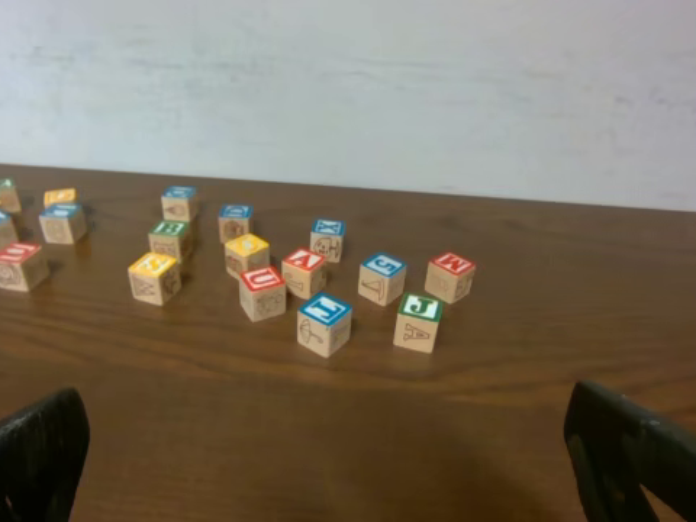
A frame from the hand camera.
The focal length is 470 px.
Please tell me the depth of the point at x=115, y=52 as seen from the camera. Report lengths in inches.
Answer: 21.4 in from the camera.
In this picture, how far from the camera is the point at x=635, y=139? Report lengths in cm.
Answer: It's roughly 58.2 cm from the lens.
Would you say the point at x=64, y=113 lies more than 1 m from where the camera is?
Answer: No
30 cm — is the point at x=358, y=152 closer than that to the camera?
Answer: No
